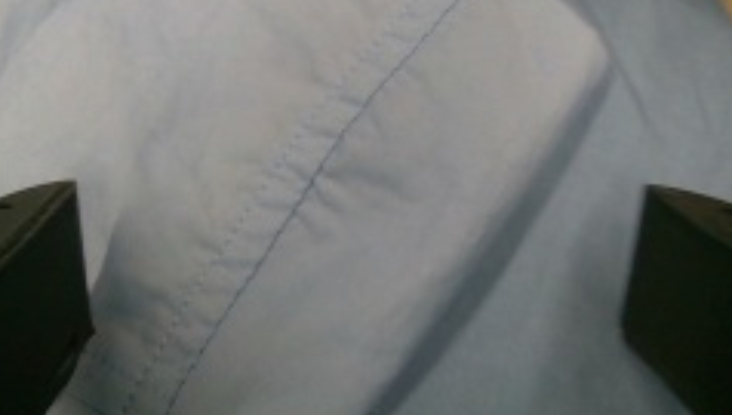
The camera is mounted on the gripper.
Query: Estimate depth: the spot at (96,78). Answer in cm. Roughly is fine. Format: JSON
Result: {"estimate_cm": 11}
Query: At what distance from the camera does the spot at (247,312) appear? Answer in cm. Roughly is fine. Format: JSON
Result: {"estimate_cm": 9}
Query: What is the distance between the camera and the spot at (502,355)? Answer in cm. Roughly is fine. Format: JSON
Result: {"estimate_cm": 10}
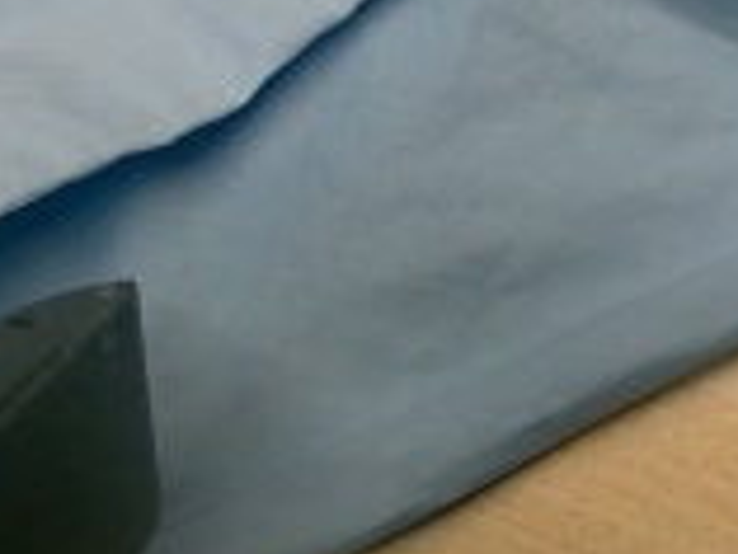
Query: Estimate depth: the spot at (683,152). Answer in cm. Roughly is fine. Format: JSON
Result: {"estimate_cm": 10}
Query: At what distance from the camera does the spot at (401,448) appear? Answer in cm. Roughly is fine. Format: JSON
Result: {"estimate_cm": 9}
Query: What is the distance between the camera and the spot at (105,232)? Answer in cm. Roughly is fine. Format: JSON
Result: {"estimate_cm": 10}
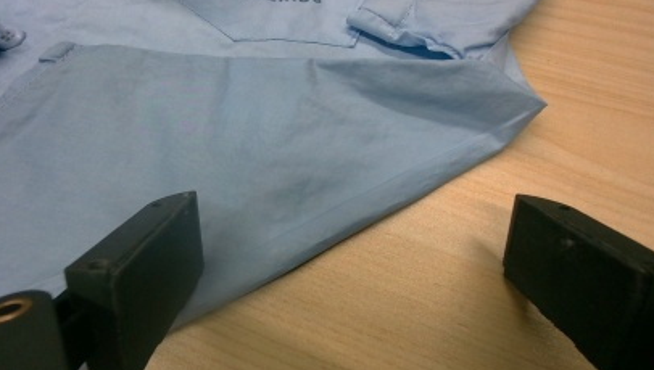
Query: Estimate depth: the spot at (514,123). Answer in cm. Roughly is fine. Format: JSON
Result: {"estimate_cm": 11}
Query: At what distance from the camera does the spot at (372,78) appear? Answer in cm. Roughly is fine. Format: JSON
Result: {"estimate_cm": 12}
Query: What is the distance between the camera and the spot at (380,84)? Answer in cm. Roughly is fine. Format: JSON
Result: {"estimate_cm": 12}
